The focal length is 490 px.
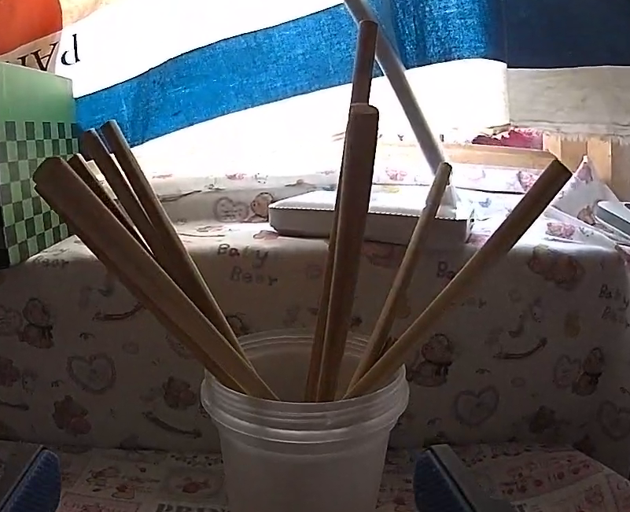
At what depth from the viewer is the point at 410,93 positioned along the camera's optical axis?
29.1 cm

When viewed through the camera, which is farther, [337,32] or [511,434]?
[337,32]

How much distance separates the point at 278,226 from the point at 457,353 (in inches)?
5.64

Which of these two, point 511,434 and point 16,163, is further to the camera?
point 511,434

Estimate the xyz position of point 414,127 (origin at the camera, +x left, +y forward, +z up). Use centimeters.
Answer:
(-6.4, 29.4, 8.1)

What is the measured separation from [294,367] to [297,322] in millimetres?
40

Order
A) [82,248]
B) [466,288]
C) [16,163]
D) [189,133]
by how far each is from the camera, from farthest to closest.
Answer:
[189,133] > [82,248] > [16,163] > [466,288]

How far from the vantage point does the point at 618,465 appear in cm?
30.6

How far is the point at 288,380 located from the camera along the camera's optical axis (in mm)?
257

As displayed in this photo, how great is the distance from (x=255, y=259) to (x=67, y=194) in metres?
0.19

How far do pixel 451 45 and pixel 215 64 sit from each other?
19.4cm

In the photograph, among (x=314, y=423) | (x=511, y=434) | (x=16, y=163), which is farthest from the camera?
(x=511, y=434)

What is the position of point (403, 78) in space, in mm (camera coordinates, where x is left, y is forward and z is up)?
(-58, 290, 113)

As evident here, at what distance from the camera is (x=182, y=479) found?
0.919 feet

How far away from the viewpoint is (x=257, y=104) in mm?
384

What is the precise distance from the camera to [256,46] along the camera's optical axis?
369 mm

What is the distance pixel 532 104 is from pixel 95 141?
0.32m

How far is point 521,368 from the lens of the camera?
0.31 meters

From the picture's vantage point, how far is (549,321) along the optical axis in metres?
0.30

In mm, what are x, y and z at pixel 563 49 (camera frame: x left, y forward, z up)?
(-194, 312, 161)

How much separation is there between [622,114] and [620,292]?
12.4cm

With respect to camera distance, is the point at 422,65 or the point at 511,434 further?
the point at 511,434

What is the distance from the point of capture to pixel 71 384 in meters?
0.29
